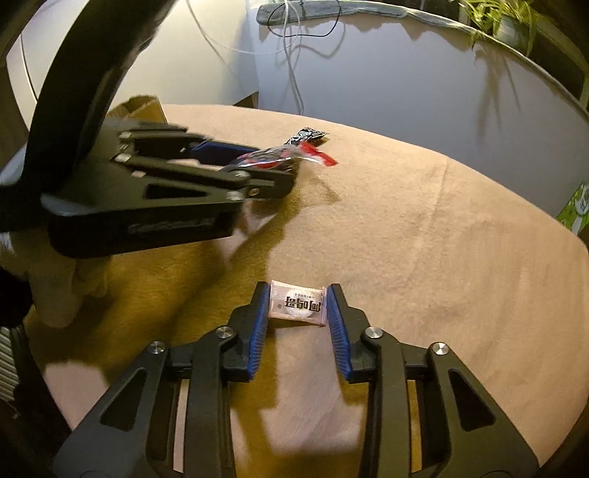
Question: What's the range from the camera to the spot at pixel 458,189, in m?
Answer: 0.164 m

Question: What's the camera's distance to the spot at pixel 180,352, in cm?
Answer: 6.7 cm

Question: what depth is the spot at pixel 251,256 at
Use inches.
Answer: 5.7 in

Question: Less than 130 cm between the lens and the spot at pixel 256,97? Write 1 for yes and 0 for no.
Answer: 1

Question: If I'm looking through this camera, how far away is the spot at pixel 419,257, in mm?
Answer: 132 mm

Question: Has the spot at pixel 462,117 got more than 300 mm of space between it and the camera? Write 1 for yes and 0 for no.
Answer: 1

